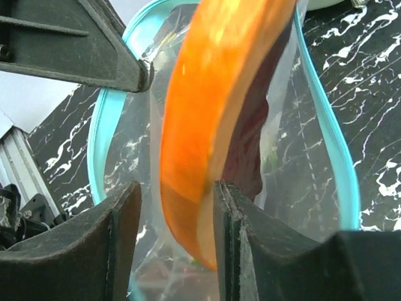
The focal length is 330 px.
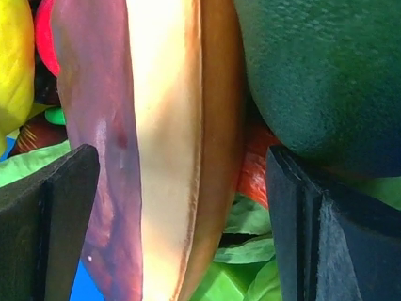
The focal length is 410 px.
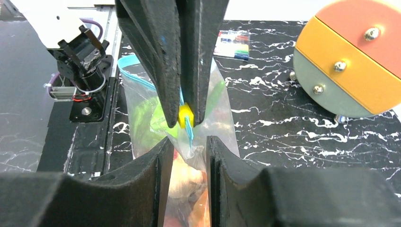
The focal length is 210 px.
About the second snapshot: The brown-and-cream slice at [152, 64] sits 42 millimetres from the gripper's fingertips.
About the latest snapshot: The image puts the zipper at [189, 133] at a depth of 118 millimetres.
